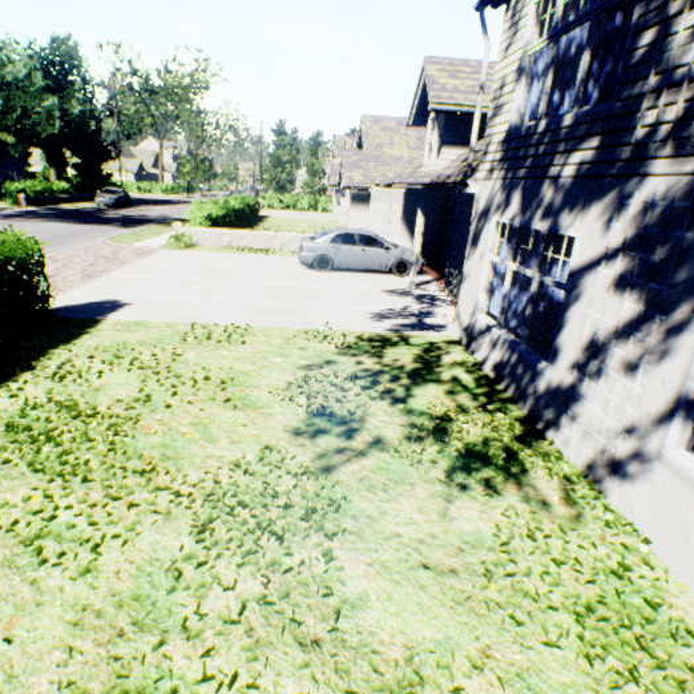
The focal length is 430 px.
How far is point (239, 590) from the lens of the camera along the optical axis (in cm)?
360

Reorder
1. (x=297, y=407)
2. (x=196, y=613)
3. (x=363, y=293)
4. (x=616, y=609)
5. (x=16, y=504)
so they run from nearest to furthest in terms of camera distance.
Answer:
(x=196, y=613), (x=616, y=609), (x=16, y=504), (x=297, y=407), (x=363, y=293)

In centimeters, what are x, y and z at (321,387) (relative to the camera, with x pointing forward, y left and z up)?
(710, 44, -65)

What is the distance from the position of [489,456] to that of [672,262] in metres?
2.95

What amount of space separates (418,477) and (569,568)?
5.43 feet

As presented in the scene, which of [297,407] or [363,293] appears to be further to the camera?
[363,293]

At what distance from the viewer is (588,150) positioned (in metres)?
5.46

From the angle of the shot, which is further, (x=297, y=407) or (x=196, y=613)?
(x=297, y=407)

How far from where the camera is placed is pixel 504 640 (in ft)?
11.3

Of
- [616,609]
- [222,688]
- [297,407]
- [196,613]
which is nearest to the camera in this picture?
[222,688]

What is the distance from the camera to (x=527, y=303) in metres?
7.38

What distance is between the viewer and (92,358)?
7422 mm

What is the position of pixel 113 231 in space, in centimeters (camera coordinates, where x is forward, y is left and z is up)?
(2275, 1301, 644)

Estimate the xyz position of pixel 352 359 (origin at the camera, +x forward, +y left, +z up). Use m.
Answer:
(8.37, -0.10, -0.22)

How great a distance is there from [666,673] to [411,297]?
10856 millimetres

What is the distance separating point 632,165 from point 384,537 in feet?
15.7

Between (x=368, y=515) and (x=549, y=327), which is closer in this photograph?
(x=368, y=515)

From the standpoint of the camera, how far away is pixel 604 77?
18.3 ft

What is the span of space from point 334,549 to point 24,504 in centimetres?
311

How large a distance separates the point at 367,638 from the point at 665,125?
5.45 meters

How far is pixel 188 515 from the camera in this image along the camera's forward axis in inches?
169

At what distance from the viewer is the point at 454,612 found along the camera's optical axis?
363 cm

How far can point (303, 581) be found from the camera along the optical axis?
3.70 metres
